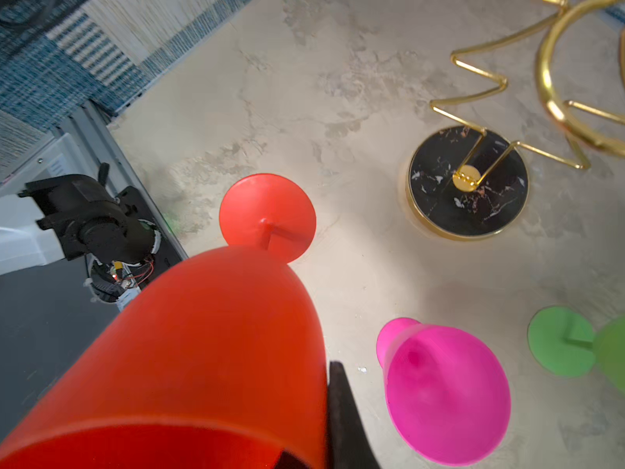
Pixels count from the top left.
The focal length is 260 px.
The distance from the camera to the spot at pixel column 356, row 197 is 39 cm.
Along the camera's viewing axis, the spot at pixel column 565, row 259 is 32 cm out.
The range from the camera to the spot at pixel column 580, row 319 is 31 cm.
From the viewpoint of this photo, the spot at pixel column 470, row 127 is 36 cm away.
